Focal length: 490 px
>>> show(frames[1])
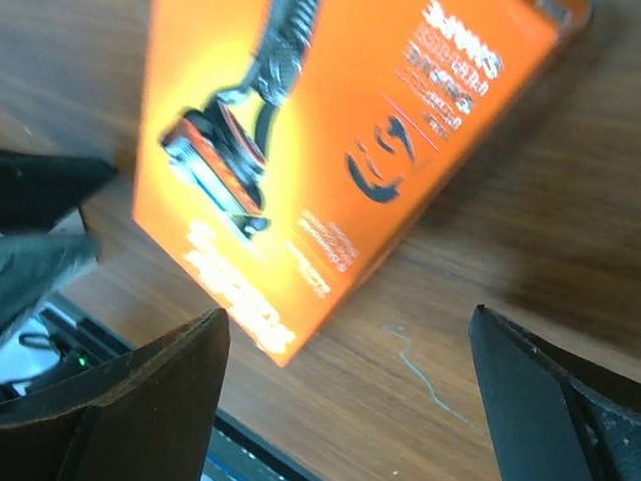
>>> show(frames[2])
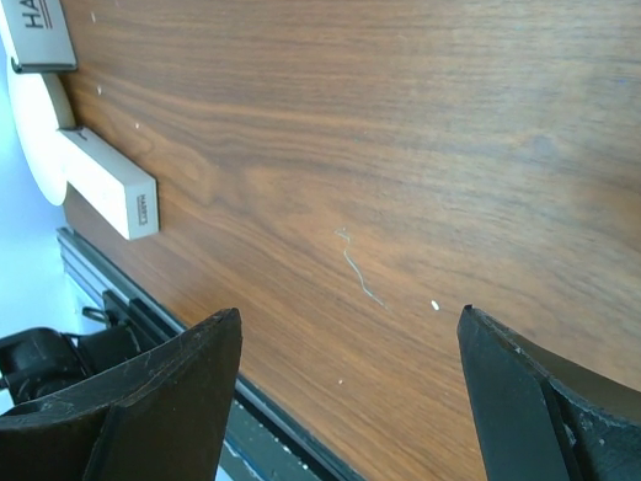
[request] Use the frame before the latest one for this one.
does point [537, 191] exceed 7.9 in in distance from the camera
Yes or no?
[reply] No
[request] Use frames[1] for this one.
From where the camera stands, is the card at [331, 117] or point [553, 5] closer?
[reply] Point [553, 5] sits closer.
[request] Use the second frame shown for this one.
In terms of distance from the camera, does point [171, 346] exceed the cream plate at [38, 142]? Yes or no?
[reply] No
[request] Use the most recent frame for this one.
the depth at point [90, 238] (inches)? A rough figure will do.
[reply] About 27 in.
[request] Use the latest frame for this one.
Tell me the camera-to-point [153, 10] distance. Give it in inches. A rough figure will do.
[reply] It's roughly 16 in from the lens.
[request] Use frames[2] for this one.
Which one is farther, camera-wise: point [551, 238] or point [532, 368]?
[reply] My answer is point [551, 238].
